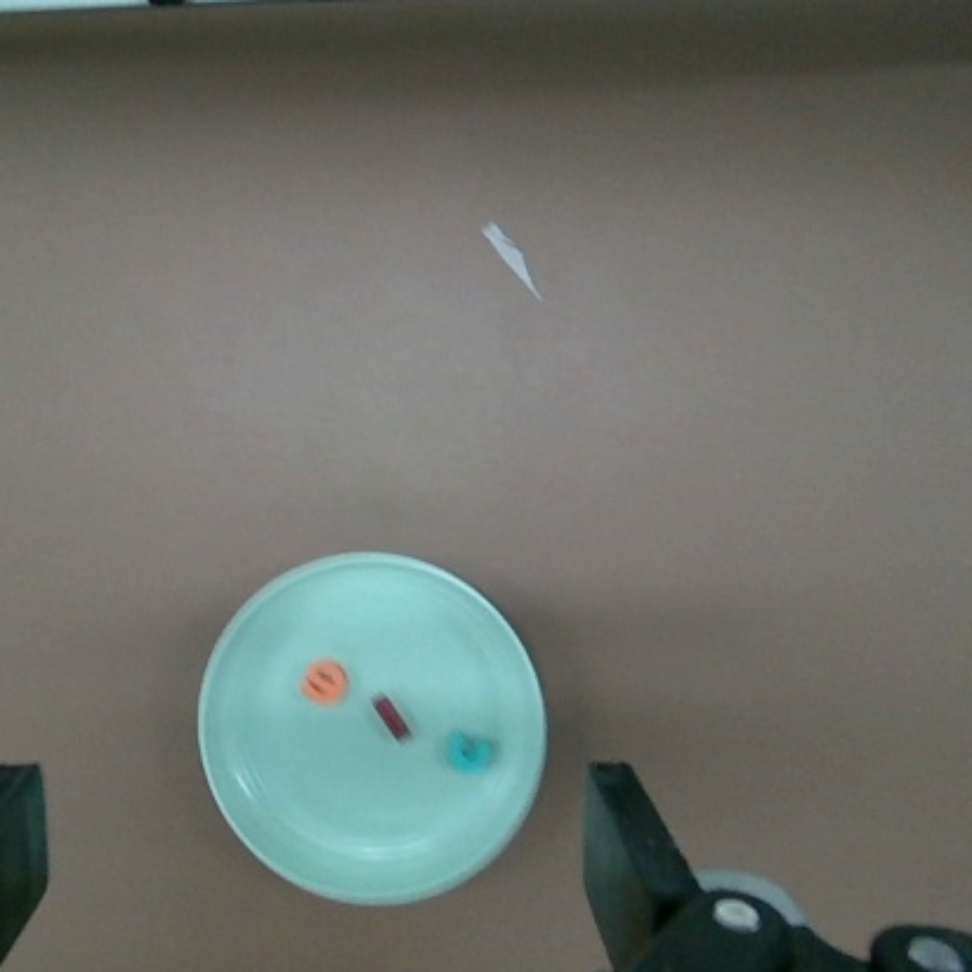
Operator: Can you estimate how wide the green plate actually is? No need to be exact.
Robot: about 20 cm
